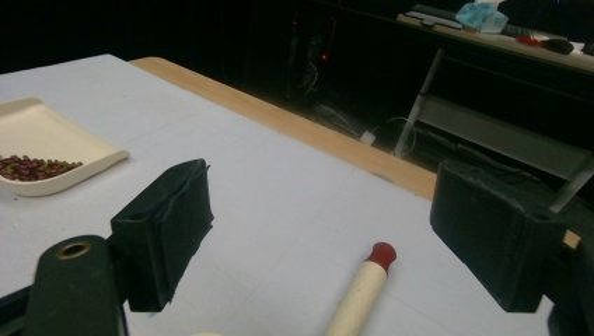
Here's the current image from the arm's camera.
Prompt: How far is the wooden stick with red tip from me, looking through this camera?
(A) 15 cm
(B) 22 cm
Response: (B) 22 cm

